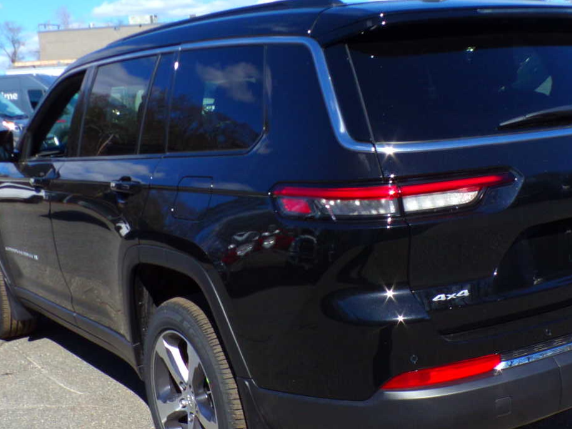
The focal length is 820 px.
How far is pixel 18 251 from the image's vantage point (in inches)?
204

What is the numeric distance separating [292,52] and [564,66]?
1.05 m

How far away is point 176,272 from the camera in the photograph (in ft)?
11.2

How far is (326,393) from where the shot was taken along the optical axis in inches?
105

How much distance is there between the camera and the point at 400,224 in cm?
247

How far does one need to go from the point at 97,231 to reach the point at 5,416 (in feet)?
4.24

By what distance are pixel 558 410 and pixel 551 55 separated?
132 centimetres

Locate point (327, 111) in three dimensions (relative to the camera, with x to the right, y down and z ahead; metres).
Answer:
(0.14, -0.33, 2.67)

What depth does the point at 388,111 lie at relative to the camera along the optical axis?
8.64ft

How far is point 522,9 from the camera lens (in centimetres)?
296

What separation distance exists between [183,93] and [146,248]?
0.66 meters

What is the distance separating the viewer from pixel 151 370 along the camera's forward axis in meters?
3.61

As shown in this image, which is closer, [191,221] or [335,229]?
[335,229]

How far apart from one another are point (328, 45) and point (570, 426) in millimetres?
2143

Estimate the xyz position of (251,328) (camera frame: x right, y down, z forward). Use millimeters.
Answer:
(-118, 392, 2837)

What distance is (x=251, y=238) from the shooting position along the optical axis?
278 centimetres

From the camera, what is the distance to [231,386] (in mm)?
3009

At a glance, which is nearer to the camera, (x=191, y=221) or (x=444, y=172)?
(x=444, y=172)

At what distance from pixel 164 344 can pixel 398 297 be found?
1.31 m

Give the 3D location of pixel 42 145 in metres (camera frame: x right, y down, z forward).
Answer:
(-1.40, -0.40, 4.93)
